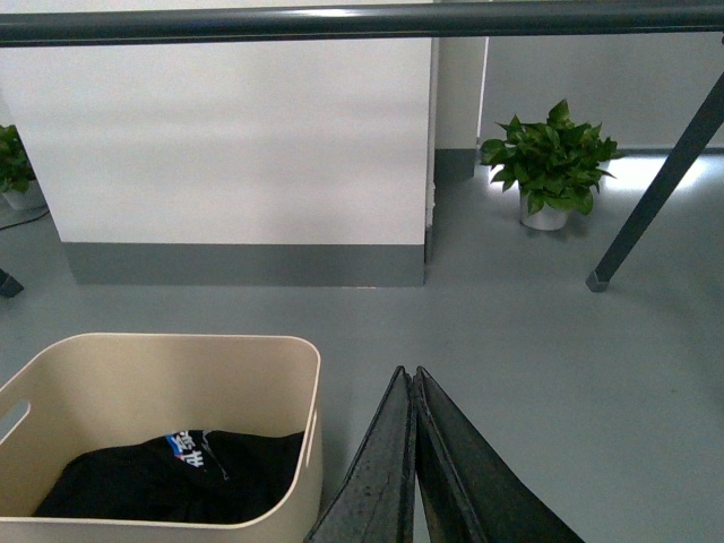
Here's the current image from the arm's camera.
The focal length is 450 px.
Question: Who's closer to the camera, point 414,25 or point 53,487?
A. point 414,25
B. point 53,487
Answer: A. point 414,25

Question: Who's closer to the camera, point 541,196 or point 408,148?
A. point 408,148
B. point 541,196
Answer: A. point 408,148

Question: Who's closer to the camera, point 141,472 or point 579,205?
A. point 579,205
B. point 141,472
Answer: B. point 141,472

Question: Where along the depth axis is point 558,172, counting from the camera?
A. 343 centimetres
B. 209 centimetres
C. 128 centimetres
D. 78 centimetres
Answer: C. 128 centimetres

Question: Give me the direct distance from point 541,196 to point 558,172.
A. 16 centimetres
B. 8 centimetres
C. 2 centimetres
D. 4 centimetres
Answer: B. 8 centimetres

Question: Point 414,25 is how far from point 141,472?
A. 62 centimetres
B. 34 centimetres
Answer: A. 62 centimetres

